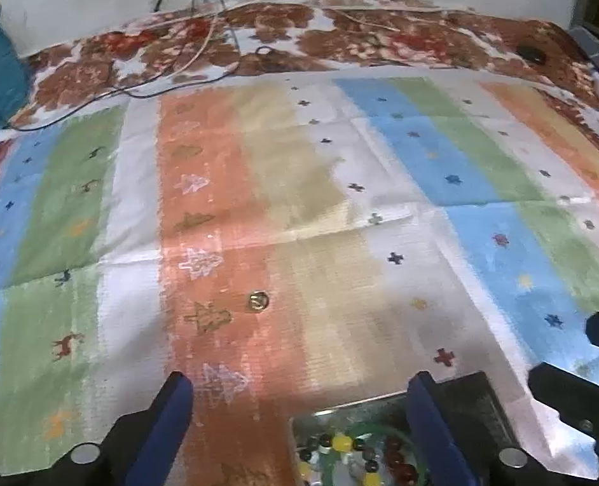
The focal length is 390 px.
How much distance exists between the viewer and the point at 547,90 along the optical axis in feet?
2.628

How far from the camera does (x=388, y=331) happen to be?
33.4cm

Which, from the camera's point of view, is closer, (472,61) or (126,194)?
(126,194)

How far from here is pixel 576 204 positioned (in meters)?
0.484

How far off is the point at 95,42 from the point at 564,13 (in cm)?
147.7

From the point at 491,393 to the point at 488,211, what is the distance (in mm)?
282

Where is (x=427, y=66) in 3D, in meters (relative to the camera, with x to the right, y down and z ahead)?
(0.287, -0.407, 0.792)

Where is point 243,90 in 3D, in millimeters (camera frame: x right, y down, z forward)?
(-98, -270, 647)

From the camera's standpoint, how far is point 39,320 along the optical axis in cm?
31.9

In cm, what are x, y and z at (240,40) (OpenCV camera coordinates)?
(-13.0, -45.8, 79.2)

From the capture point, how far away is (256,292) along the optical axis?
1.174 ft

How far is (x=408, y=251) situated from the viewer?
0.396 meters

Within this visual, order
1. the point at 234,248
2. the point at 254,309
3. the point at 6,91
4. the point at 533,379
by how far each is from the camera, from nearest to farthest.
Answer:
1. the point at 533,379
2. the point at 254,309
3. the point at 234,248
4. the point at 6,91

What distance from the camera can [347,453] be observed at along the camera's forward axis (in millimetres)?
246

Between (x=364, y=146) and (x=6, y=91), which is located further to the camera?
(x=6, y=91)

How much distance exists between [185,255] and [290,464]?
229 millimetres

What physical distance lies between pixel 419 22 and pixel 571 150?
531mm

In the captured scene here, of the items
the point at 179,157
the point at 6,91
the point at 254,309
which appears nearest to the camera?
the point at 254,309

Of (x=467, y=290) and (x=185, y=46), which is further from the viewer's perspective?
(x=185, y=46)

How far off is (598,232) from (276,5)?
0.867 metres

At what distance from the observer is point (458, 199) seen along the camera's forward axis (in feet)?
1.513

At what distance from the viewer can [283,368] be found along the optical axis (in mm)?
305

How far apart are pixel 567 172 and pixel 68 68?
103.1 centimetres
